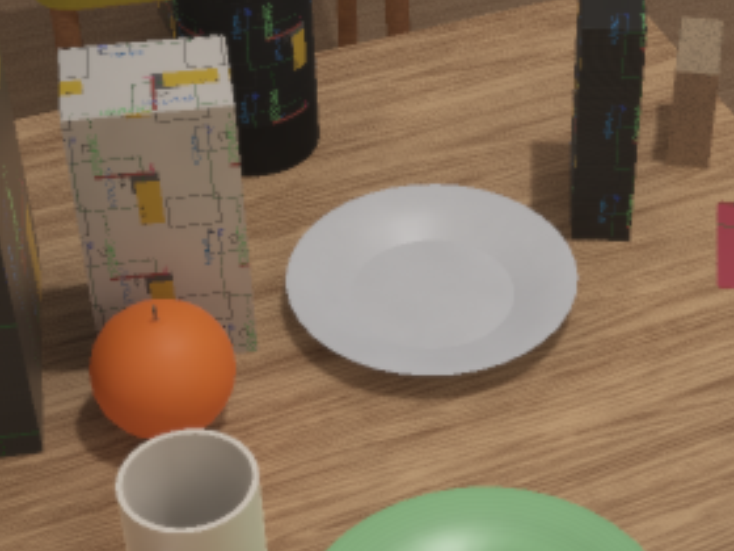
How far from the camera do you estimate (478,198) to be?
47.63 inches

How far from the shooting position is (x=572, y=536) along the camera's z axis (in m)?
1.000

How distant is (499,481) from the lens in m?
1.048

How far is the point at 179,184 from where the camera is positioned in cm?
104.5

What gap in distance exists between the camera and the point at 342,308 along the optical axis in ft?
3.771

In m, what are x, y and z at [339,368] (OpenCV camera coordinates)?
(-0.016, 0.055, 1.120)

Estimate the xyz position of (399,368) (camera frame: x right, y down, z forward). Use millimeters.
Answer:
(19, 54, 1092)

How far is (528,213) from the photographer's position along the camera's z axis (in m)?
1.195

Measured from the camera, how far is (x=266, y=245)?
3.961 ft

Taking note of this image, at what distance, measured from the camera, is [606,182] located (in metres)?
1.169

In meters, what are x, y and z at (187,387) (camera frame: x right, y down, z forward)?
(-0.097, 0.060, 1.036)

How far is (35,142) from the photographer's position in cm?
129.4
